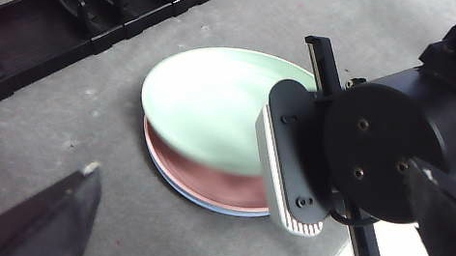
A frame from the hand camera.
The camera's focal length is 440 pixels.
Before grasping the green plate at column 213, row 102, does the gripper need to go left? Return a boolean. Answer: True
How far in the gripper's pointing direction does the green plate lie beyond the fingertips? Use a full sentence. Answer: The approach-axis offset between the TCP and the green plate is 33 centimeters.
